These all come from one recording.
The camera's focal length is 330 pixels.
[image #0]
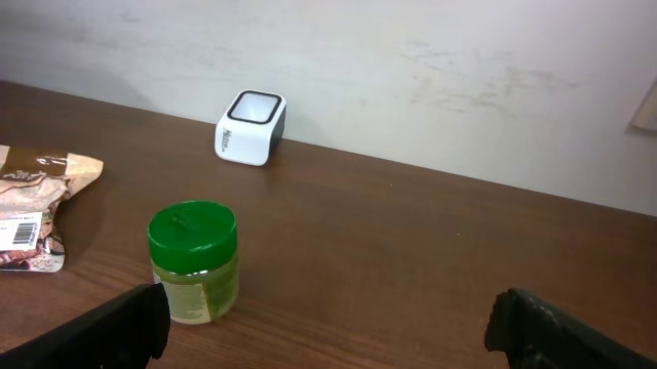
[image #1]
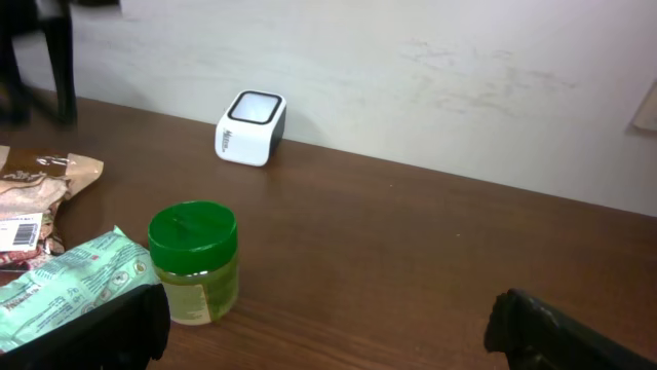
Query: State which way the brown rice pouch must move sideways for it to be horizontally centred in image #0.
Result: right
